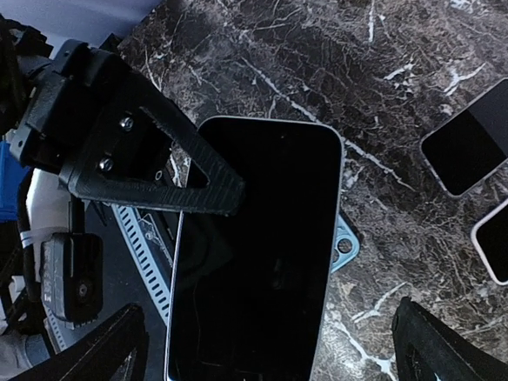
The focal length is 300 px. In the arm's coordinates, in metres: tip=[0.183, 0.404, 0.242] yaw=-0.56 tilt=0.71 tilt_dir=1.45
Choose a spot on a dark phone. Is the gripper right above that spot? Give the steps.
Dark phone: pixel (250, 280)
Where the gripper would land: (296, 303)
Offset right in the picture ~ -0.020 m
Offset up in the picture ~ 0.010 m
Picture right, in the arm's axes = (cos(yaw), sin(yaw)) = (cos(-0.56), sin(-0.56)) = (0.847, -0.531)
Picture up, in the arm's axes = (-sin(yaw), cos(yaw)) = (0.531, 0.847)
Move = offset right * picture right + offset up * picture up = -0.020 * (0.847, -0.531) + 0.010 * (0.531, 0.847) = (-0.012, 0.019) m
New position = tip + move = (0.183, 0.404) + (-0.012, 0.019) = (0.171, 0.423) m
Length of the move = sqrt((-0.012)**2 + 0.019**2) = 0.022 m
Lined up (within 0.02 m)? 0.022 >= 0.02, so no
